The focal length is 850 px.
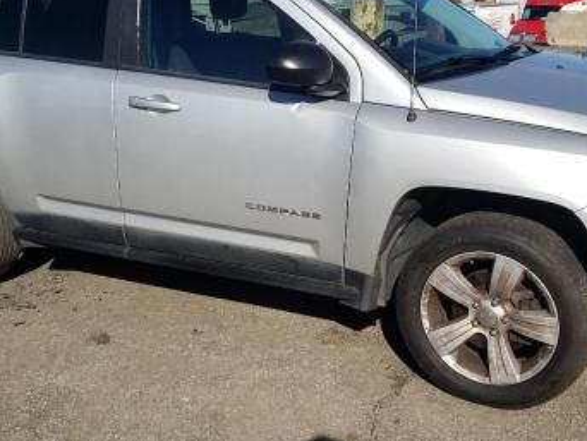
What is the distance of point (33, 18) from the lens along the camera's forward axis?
4.18m

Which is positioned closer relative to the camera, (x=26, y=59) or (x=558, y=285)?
(x=558, y=285)

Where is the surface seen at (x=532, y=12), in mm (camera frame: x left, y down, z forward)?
(-6481, -5621, 22633)

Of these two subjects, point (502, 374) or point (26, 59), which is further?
point (26, 59)

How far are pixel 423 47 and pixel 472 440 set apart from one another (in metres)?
1.70

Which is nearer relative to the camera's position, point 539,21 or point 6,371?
point 6,371

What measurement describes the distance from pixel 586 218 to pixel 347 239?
3.09 ft

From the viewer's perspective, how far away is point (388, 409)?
11.2 ft

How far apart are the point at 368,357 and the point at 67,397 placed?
1307mm

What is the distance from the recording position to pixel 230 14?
12.2 ft

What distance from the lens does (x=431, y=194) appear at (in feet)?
11.2

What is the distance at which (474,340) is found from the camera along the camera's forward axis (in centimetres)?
348

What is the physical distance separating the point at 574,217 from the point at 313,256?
1067 millimetres

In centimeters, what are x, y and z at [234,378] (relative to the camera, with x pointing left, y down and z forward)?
(25, 67, 367)

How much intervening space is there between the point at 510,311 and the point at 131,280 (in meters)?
2.26

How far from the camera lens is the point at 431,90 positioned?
131 inches

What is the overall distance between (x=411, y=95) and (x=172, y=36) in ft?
3.89

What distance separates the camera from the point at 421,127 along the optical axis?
3.26 meters

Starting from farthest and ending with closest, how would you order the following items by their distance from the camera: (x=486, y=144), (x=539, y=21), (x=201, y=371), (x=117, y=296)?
(x=539, y=21)
(x=117, y=296)
(x=201, y=371)
(x=486, y=144)

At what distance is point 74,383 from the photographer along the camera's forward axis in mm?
3650

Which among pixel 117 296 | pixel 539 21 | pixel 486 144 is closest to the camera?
pixel 486 144

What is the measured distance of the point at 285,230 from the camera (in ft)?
11.8

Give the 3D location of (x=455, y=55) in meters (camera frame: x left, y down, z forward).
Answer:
(-0.74, -0.75, 3.84)
